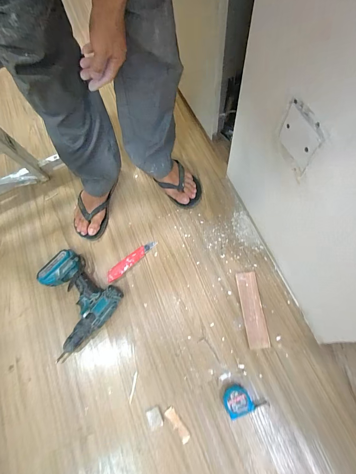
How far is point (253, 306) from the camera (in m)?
0.702
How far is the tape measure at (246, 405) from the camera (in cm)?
62.7
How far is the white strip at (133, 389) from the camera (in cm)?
66.1
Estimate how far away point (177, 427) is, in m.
0.621
